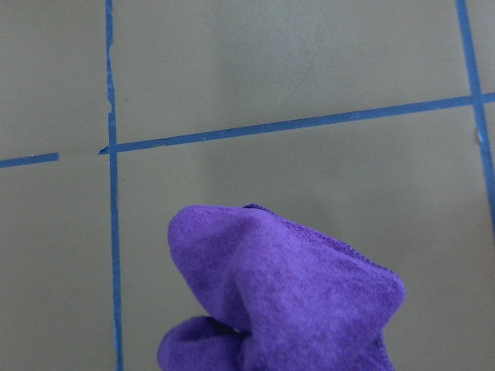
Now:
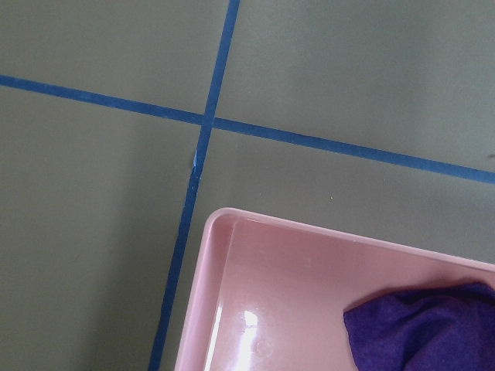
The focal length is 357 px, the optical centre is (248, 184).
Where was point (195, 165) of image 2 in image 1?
[481, 140]
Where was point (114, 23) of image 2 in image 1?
[358, 47]
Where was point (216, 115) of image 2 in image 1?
[483, 91]
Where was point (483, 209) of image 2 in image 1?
out of view
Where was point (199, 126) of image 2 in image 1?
[471, 106]
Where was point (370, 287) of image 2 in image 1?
out of view
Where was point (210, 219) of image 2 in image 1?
out of view
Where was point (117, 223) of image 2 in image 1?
[428, 213]
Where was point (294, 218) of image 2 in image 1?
out of view
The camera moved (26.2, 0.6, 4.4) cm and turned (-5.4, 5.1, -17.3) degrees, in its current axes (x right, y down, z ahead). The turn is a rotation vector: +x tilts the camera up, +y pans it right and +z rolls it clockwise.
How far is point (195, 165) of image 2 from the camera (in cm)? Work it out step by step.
In image 1: (481, 140)
Lens distortion: small
Without the rotation = (481, 140) rotated by (5.4, -5.1, 17.3) degrees = (447, 173)
Shift in x = 447 - 195 = 252 px
Pixels from centre = 447 - 248 = 199 px
Depth = (focal length * move right - pixels from centre * move ahead) / shift = (357 * 26.2 - 199 * 4.4) / 252 = (9353.4 - 875.6) / 252 = 8477.8 / 252 = 33.6 cm
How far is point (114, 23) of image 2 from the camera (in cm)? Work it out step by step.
In image 1: (358, 47)
Lens distortion: small
Without the rotation = (358, 47) rotated by (5.4, -5.1, 17.3) degrees = (369, 47)
Shift in x = 369 - 114 = 255 px
Pixels from centre = 369 - 248 = 121 px
Depth = (focal length * move right - pixels from centre * move ahead) / shift = (357 * 26.2 - 121 * 4.4) / 255 = (9353.4 - 532.4) / 255 = 8821 / 255 = 34.6 cm
